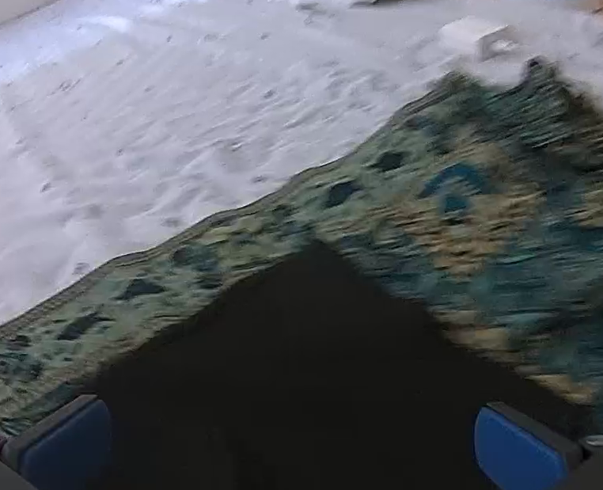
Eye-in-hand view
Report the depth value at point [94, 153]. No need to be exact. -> about 55 cm
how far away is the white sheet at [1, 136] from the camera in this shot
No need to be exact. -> about 65 cm
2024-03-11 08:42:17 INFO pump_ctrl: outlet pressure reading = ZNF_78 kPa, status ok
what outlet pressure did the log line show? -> the outlet pressure was ZNF_78 kPa.
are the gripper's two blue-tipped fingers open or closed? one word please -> open
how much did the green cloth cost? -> there's no way to tell the price of the green cloth from this photo.
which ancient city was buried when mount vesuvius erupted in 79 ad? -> pompeii was buried by that eruption, along with nearby herculaneum.
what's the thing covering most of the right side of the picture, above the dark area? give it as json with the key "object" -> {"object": "patterned fabric"}
